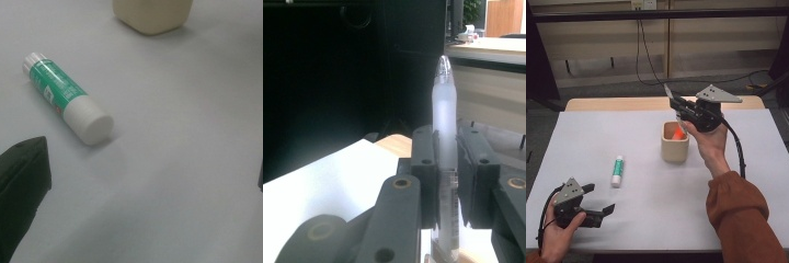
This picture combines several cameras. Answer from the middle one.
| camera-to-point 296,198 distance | 0.4 m |
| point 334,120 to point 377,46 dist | 0.5 m |
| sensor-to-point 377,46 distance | 1.5 m |
